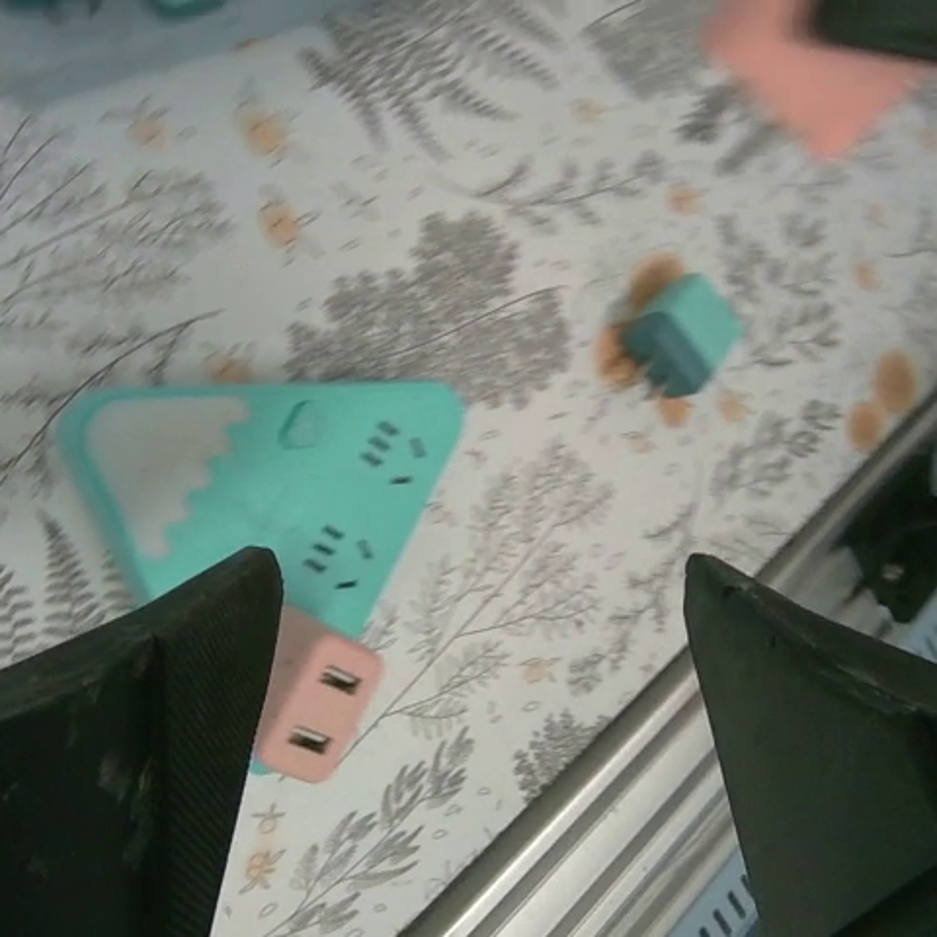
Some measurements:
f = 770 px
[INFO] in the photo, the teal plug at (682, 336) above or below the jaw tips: above
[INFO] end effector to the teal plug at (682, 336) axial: 19.0 centimetres
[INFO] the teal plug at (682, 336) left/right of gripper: right
